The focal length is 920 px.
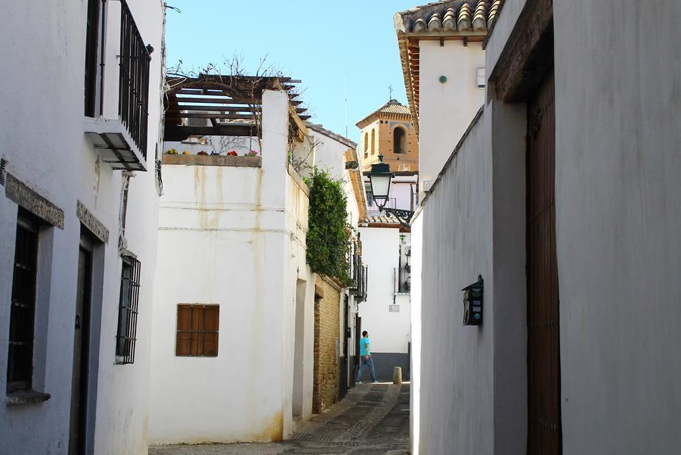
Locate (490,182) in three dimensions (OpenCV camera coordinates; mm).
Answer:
(1073, -323, 6587)

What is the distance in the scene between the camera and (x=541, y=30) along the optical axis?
210 inches

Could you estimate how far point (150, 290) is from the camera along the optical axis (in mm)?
11770

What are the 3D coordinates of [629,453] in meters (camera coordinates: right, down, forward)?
(1.05, 0.82, 3.37)

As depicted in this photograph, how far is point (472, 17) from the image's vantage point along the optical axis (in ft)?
50.3

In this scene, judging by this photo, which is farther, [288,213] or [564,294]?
[288,213]

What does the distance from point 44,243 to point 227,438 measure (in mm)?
8772

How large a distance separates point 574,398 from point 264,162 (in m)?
11.3

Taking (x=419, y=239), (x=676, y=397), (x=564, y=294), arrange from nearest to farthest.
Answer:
(x=676, y=397)
(x=564, y=294)
(x=419, y=239)

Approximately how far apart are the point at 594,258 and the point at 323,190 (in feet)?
48.3

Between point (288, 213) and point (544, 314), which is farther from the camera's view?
point (288, 213)

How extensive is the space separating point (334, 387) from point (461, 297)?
15329 mm

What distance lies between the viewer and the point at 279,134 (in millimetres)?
15223

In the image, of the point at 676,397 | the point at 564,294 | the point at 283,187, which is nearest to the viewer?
the point at 676,397

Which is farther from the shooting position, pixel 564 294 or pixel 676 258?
pixel 564 294

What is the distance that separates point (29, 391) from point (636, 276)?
4.30m

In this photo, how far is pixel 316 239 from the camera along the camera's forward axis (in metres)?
18.3

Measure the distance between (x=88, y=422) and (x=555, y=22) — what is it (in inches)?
226

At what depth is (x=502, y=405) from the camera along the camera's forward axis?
6305 millimetres

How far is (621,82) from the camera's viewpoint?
3.52 meters

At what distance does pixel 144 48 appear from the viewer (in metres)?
8.88

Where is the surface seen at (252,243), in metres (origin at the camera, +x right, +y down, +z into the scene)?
(-1.44, 0.26, 15.11)

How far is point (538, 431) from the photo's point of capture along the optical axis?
19.5ft
